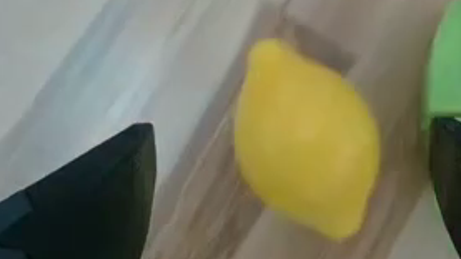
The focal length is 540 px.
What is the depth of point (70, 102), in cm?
19.0
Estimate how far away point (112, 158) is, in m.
0.09
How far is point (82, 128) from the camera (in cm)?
18.9
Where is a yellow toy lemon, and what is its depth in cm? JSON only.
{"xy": [307, 130], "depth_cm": 15.3}
